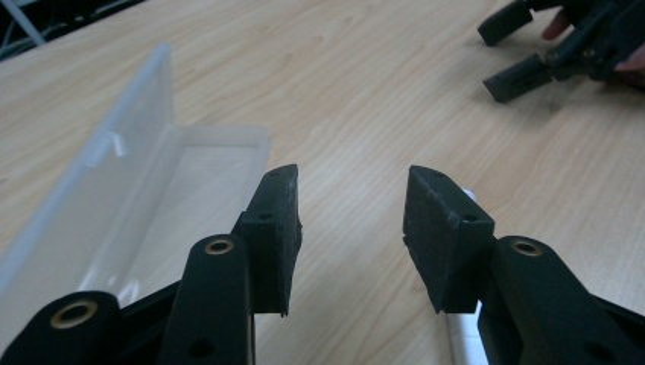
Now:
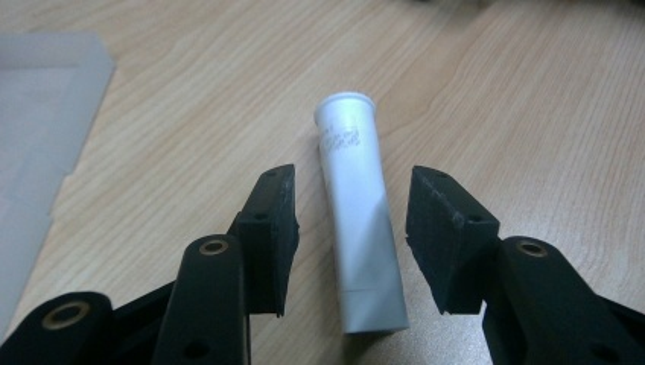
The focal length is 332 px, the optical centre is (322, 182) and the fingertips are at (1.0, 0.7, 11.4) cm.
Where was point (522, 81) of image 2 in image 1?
[591, 178]
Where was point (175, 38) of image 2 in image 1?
[310, 127]
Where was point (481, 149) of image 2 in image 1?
[557, 234]
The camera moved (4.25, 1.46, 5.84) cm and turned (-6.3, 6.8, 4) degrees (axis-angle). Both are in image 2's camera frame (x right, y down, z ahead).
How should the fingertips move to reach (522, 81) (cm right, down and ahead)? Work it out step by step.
Match in image 1: (591, 178)
Lens distortion: small
With the camera's turn undone = (591, 178) rotated by (6.3, -6.8, -4) degrees = (531, 127)
Disparity in y = 127 − 81 = 46 px
Pixels from centre = 127 − 182 = -55 px
Depth = (focal length × move down − pixels from centre × move ahead) / disparity = (332 × 1.46 − (-55) × 5.84) / 46 = (484.72 − (-321.2)) / 46 = 805.92 / 46 = 17.5 cm
Right of the camera ≈ 10.7 cm
Down from the camera ≈ -5.4 cm
Offset = (right, down, depth) − fingertips = (10.7, -5.4, 17.5) − (1.0, 0.7, 11.4) = (9.7, -6.1, 6.1) cm
Would the fingertips close on that exact spot? no
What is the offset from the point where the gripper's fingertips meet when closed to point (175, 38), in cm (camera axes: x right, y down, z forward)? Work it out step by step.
Match in image 1: (310, 127)
Lens distortion: small
With the camera's turn undone = (310, 127) rotated by (6.3, -6.8, -4) degrees = (264, 90)
Disparity in x = 264 − 175 = 89 px
Pixels from centre = 264 − 322 = -58 px
Depth = (focal length × move right − pixels from centre × move ahead) / disparity = (332 × 4.25 − (-58) × 5.84) / 89 = (1411 − (-338.72)) / 89 = 1749.72 / 89 = 19.7 cm
Right of the camera ≈ -8.8 cm
Down from the camera ≈ -8.7 cm
Offset = (right, down, depth) − fingertips = (-8.8, -8.7, 19.7) − (1.0, 0.7, 11.4) = (-9.8, -9.4, 8.3) cm
Would the fingertips close on that exact spot? no
